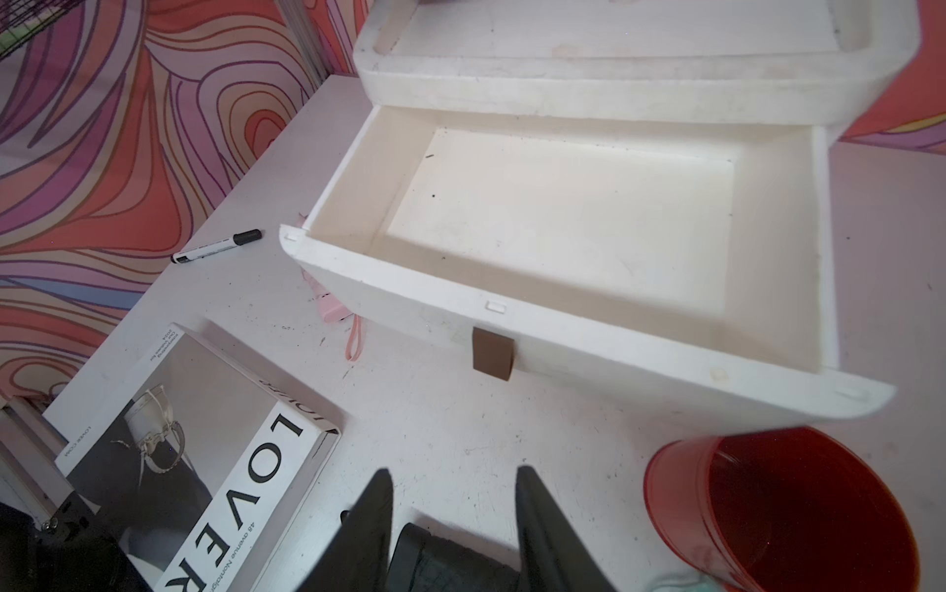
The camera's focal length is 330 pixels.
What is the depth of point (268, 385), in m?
0.382
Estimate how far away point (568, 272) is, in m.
0.222
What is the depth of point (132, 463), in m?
0.345
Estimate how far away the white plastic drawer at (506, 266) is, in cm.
15.1
